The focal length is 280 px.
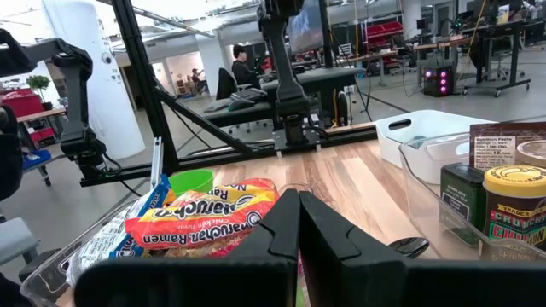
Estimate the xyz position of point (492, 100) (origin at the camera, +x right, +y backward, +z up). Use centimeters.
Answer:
(310.9, -390.1, 79.2)

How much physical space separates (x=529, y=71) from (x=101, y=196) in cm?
704.7

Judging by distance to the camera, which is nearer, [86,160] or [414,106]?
[86,160]

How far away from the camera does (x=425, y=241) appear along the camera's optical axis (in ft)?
1.056

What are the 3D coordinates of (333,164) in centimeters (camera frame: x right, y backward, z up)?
(14.0, -64.2, -1.9)

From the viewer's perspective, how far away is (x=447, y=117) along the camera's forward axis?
0.570 meters

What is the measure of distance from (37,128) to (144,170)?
414.6cm

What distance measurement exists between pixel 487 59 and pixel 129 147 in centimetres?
554.5

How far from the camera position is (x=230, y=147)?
0.860 m

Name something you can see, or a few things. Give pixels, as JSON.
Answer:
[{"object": "orange packet", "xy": [214, 217]}]

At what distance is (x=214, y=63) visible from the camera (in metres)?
5.079

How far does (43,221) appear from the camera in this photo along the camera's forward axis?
2741mm

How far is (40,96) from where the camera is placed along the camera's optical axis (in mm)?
3360

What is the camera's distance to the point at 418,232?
372 mm

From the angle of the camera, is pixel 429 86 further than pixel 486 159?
Yes

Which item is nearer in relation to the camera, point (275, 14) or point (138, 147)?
point (275, 14)

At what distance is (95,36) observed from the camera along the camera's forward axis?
3444 millimetres

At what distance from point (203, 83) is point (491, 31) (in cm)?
460.0
